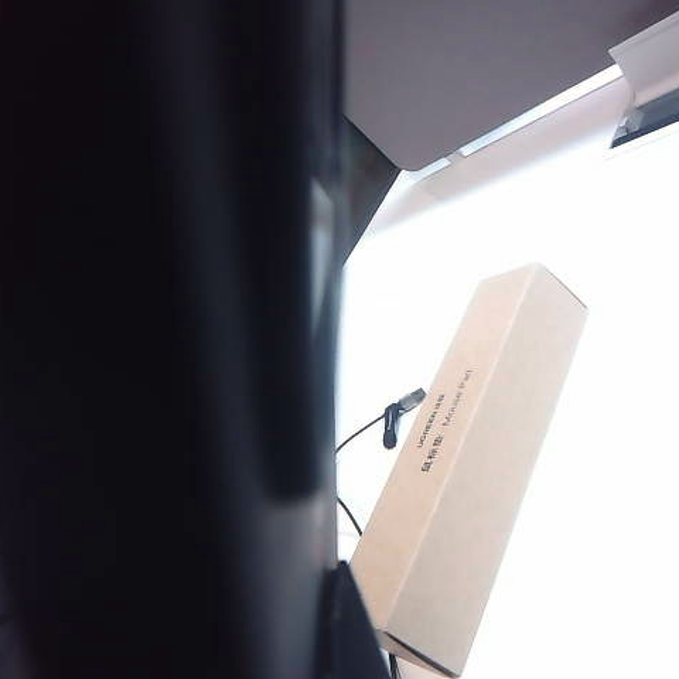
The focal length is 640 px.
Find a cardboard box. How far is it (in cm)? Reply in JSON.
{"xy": [427, 558], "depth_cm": 40.1}
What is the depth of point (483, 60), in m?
0.787
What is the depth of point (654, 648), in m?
0.323
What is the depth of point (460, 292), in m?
0.716
